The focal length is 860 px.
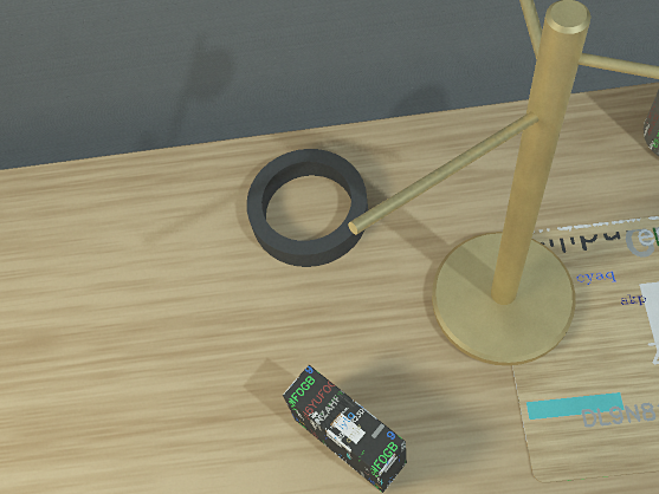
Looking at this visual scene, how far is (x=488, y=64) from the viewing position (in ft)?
3.940

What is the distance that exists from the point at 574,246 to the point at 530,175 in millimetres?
230

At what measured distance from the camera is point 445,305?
2.227 ft

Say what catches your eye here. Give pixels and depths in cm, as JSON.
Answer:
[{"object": "box", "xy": [346, 428], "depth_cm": 58.8}]

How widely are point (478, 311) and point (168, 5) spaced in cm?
58.7

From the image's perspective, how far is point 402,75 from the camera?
1.204m

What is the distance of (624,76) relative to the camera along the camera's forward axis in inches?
49.53

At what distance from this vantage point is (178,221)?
753 mm

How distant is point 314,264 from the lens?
2.355 feet

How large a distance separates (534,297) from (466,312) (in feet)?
0.178

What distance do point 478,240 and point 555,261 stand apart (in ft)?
0.206

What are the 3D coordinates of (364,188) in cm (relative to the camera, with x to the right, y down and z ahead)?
(3.0, -4.9, 72.3)

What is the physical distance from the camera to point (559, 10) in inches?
15.22

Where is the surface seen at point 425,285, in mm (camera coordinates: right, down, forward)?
(79, 31, 706)

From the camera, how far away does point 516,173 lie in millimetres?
507
